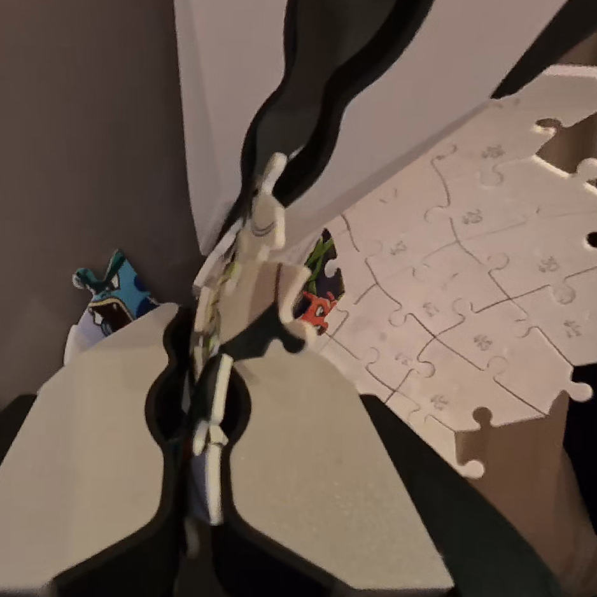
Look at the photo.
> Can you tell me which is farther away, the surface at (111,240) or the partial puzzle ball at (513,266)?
the partial puzzle ball at (513,266)
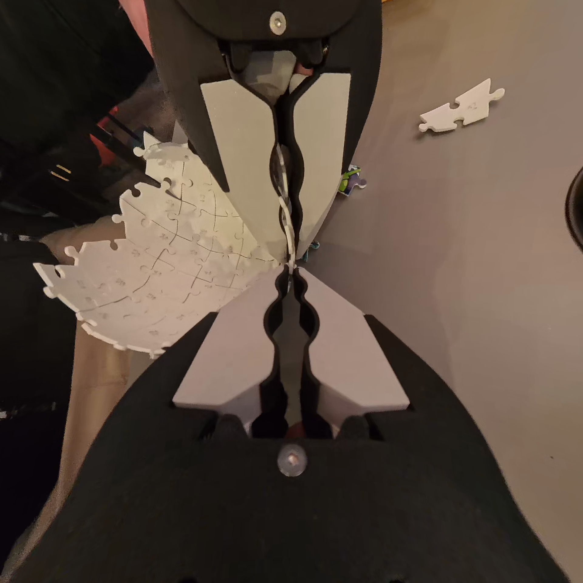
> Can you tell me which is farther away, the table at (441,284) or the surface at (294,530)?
the table at (441,284)
